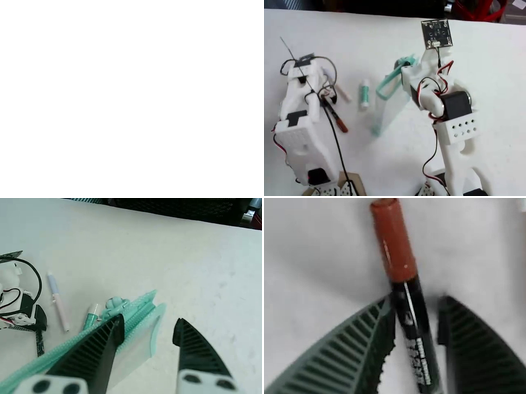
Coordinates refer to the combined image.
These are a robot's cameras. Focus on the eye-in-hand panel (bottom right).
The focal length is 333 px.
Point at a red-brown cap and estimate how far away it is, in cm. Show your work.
Pixel: (393, 239)
Edge pixels: (379, 243), (408, 235)
Size in pixels = sqrt((408 - 379)^2 + (243 - 235)^2) = 30 px
Actual size ≈ 1.1 cm
Depth = focal length * actual size / size in pixels = 333 * 1.1 / 30 = 12.2 cm
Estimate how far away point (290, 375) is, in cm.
8.9
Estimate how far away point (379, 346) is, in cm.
10.8
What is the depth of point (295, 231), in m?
0.122
